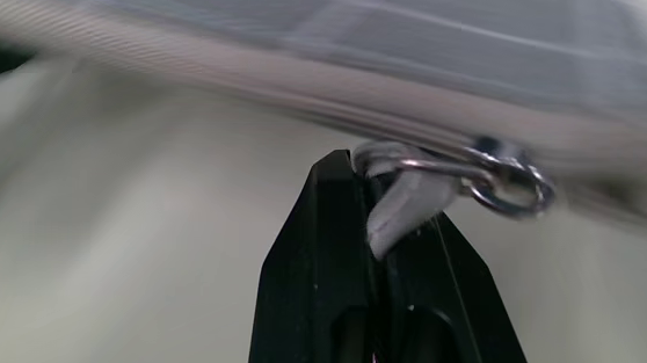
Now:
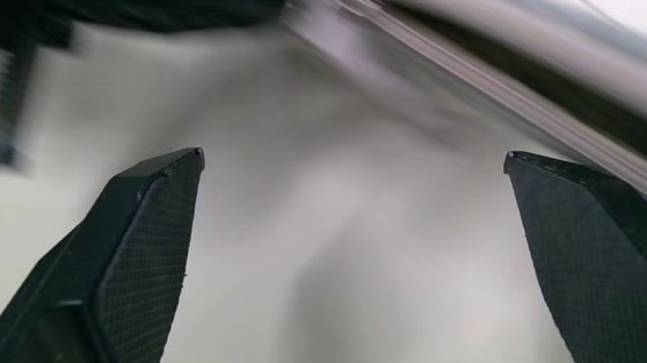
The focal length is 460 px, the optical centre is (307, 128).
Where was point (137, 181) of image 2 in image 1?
on the gripper
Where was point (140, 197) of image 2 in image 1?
on the gripper
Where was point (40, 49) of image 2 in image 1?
out of view
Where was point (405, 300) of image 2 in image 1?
hidden
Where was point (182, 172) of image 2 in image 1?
on the gripper
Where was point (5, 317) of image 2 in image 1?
on the gripper
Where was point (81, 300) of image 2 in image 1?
on the gripper
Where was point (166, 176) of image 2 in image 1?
on the gripper
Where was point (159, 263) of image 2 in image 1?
on the gripper
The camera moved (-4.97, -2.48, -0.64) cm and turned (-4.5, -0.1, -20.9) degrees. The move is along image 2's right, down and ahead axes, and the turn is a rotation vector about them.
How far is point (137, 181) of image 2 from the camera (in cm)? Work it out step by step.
In image 1: it moves with the camera, so can't triangulate
Depth ~ 7.4 cm
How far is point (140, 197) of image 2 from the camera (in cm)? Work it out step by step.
In image 1: it moves with the camera, so can't triangulate
Depth ~ 7.0 cm
